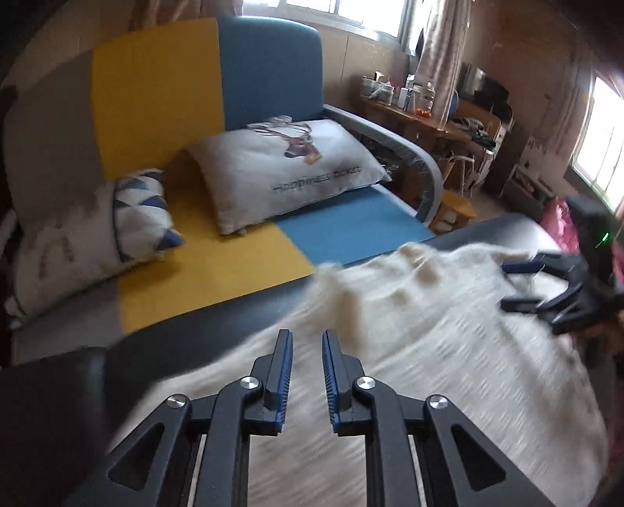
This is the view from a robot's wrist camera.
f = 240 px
The cluttered wooden table seen at (413,113) vs the spot at pixel (348,312): is the first one nearer the camera? (yes/no)

No

Nearer to camera: the spot at pixel (129,308), or the spot at pixel (279,86)?

The spot at pixel (129,308)

Looking at this photo, is the spot at pixel (311,155) or the spot at pixel (211,249) farther from where the picture was taken?

The spot at pixel (311,155)

Depth to the spot at pixel (318,66), please.

Around 60.5 cm

From this vantage point, how far off is the spot at pixel (343,383)?

Around 7.5 cm

